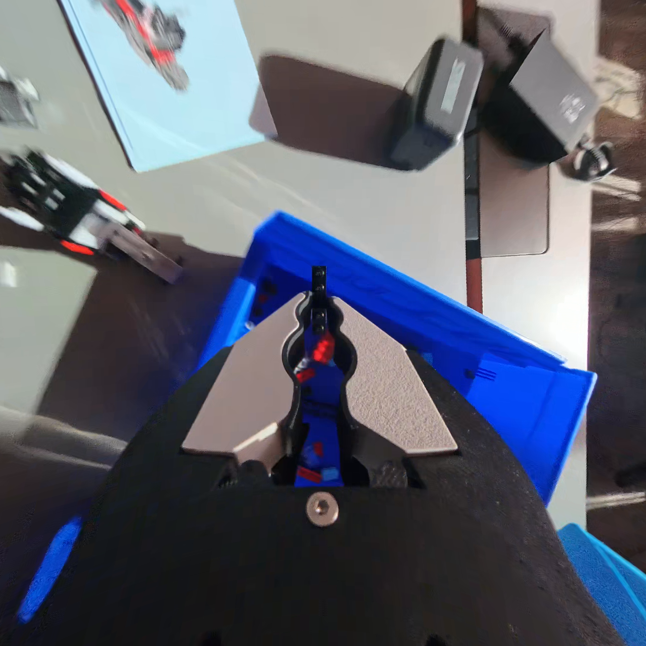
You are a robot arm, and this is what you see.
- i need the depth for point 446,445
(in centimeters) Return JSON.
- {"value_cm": 6.6}
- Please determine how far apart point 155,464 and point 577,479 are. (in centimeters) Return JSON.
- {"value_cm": 51.8}
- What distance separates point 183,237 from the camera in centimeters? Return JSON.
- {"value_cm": 23.8}
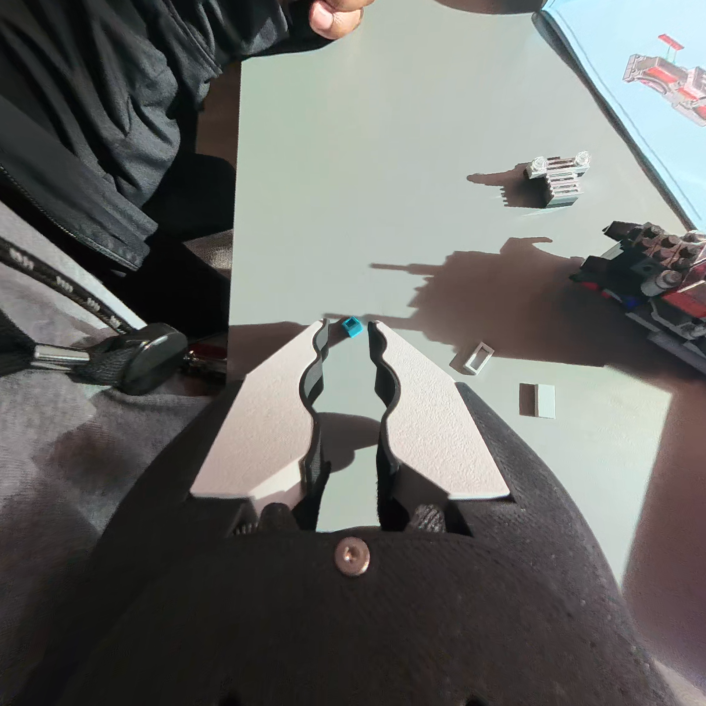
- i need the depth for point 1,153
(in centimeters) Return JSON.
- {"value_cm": 14.9}
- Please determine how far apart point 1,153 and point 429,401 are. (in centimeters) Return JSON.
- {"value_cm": 23.8}
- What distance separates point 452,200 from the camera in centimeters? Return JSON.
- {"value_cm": 17.6}
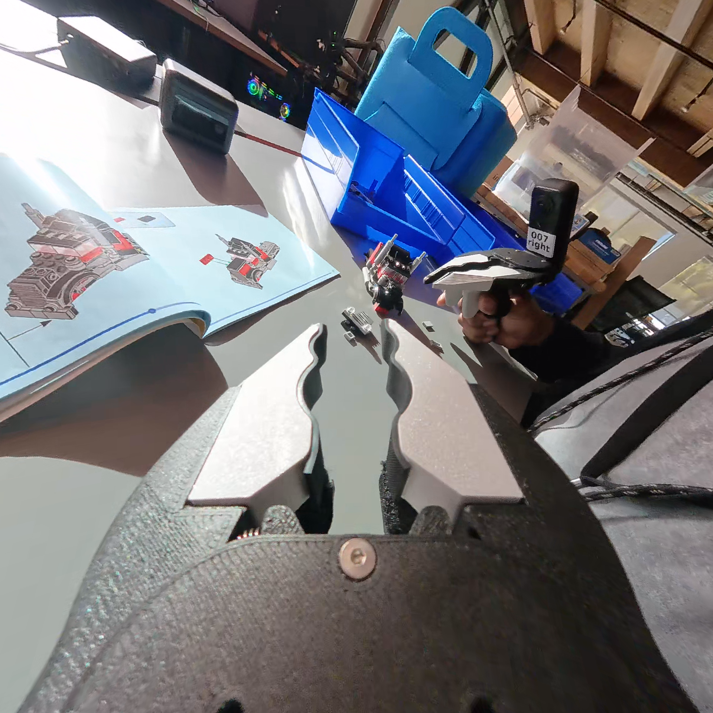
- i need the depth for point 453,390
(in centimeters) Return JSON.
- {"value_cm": 9.2}
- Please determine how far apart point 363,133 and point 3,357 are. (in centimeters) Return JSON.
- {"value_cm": 66.1}
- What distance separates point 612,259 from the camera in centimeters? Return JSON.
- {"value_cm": 143.7}
